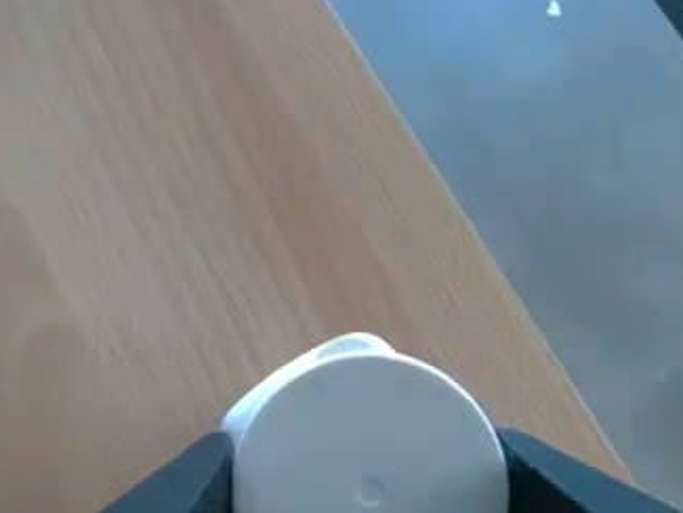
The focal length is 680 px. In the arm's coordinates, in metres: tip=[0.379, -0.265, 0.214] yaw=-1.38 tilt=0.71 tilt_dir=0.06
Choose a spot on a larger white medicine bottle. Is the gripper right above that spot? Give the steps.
Larger white medicine bottle: at (362, 484)
Going straight down, the gripper lands at: (371, 459)
Gap right in the picture ~ -0.003 m
Gap up in the picture ~ -0.006 m
Picture right, in the arm's axes = (cos(yaw), sin(yaw)) = (cos(-1.38), sin(-1.38)) = (0.190, -0.982)
Picture up, in the arm's axes = (-sin(yaw), cos(yaw)) = (0.982, 0.190)
Move = gap right * picture right + gap up * picture up = -0.003 * (0.190, -0.982) + (-0.006) * (0.982, 0.190) = (-0.006, 0.002) m
New position = tip + move = (0.379, -0.265) + (-0.006, 0.002) = (0.373, -0.263) m
Distance to move = sqrt((-0.006)**2 + 0.002**2) = 0.006 m
Lined up (within 0.02 m)? 0.006 < 0.02, so yes
